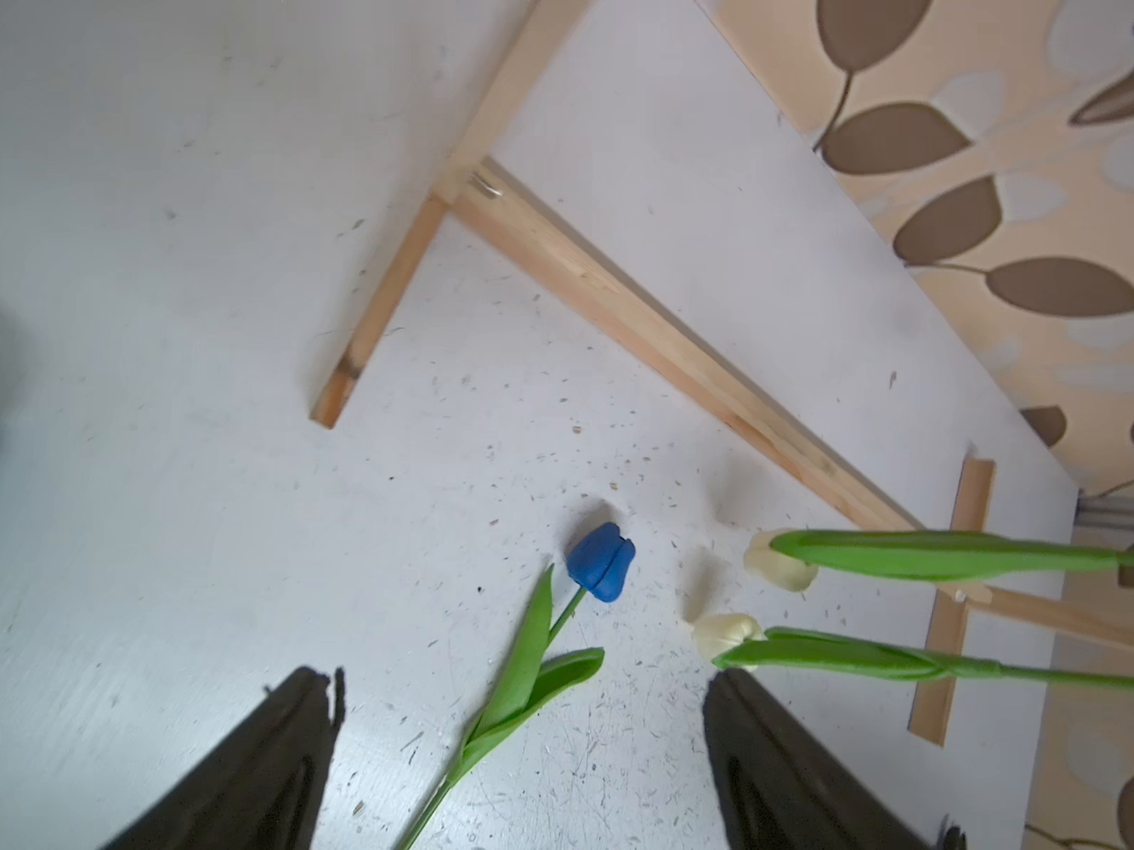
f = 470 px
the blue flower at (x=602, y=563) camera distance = 28 centimetres
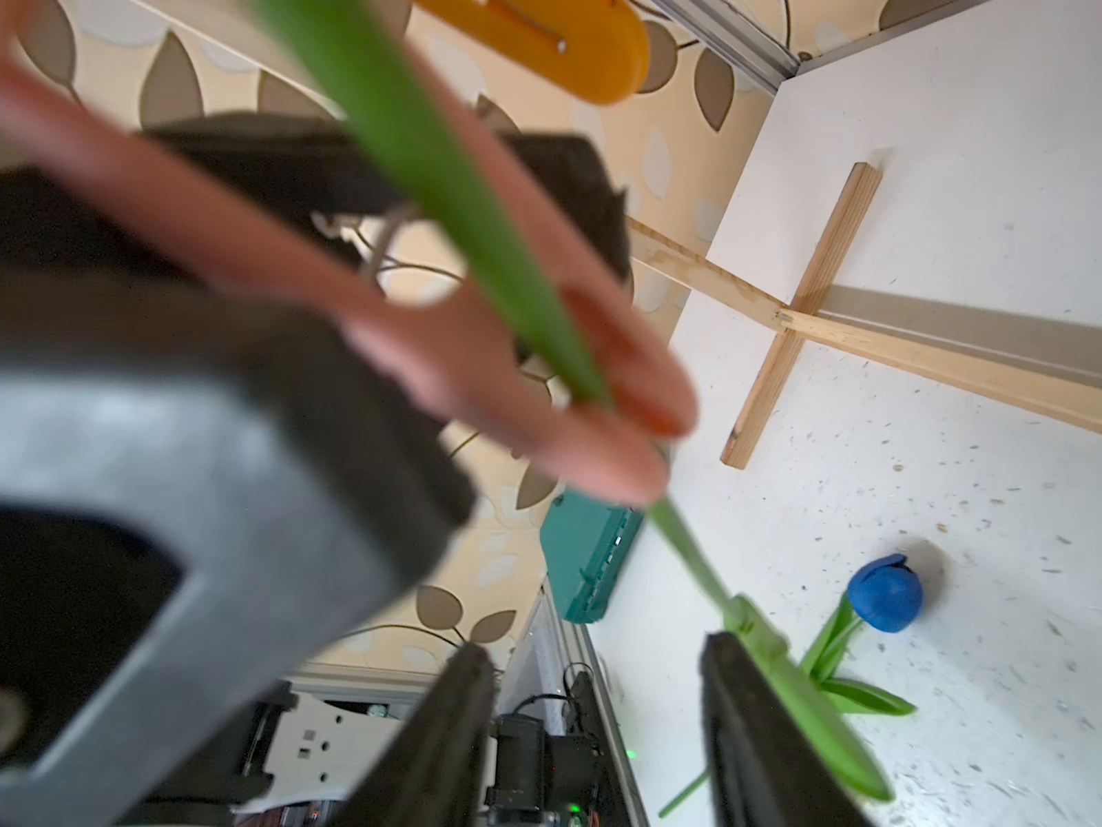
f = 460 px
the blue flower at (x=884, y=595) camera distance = 27 centimetres
